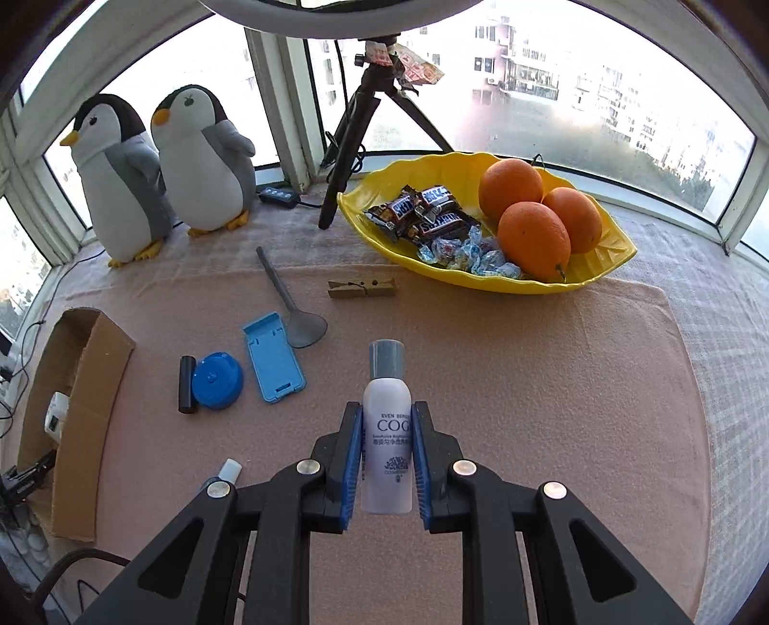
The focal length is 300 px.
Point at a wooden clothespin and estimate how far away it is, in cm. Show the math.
Pixel: (364, 287)
Edges: (327, 290), (395, 286)
Apparent size = √((395 − 327)² + (290 − 286)²) = 68 px
Actual size ≈ 6.0 cm
Depth = focal length × actual size ÷ apparent size = 300 × 6.0 ÷ 68 = 26.5 cm
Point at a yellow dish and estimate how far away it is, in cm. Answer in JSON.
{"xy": [455, 170], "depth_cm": 31.7}
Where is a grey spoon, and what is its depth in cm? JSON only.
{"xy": [305, 328], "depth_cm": 24.3}
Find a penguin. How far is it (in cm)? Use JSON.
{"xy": [206, 168], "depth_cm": 26.9}
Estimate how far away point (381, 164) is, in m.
0.373
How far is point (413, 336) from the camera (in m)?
0.243
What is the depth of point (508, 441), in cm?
19.2
